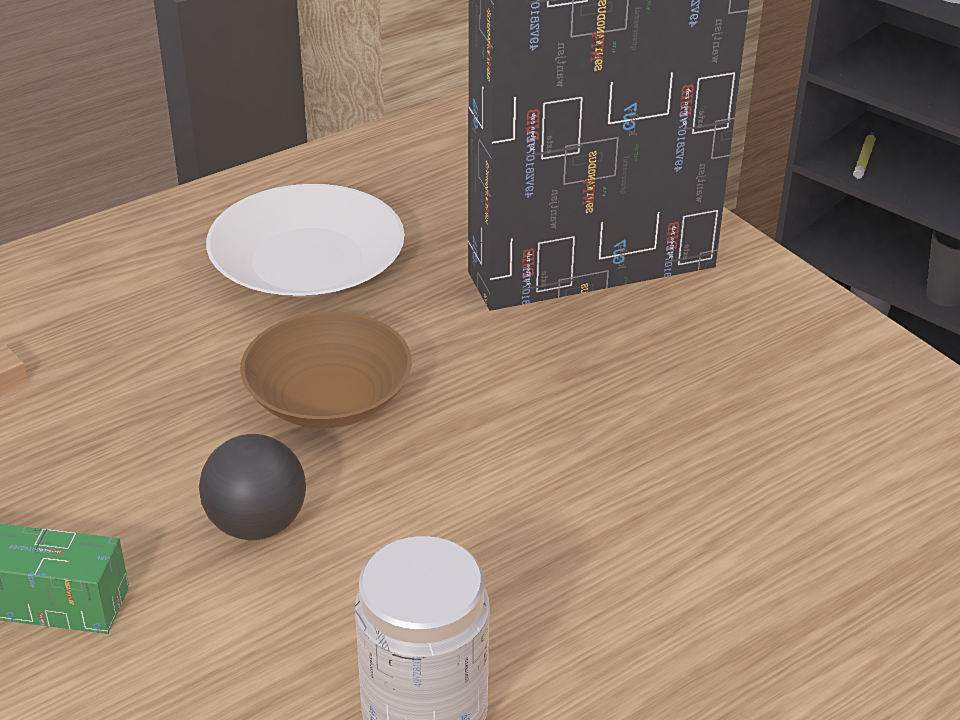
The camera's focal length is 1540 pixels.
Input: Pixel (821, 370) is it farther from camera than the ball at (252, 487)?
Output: yes
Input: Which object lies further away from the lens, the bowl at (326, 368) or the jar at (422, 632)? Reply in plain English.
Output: The bowl sits farther back.
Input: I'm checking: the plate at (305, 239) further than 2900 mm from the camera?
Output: no
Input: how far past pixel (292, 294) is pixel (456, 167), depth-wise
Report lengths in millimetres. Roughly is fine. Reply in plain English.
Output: Just about 187 mm.
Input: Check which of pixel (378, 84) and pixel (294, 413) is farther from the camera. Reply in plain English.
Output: That's pixel (378, 84).
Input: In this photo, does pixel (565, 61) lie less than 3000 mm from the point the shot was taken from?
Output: yes
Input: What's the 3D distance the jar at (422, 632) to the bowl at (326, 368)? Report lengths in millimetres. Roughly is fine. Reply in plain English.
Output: Estimated: 359 mm.
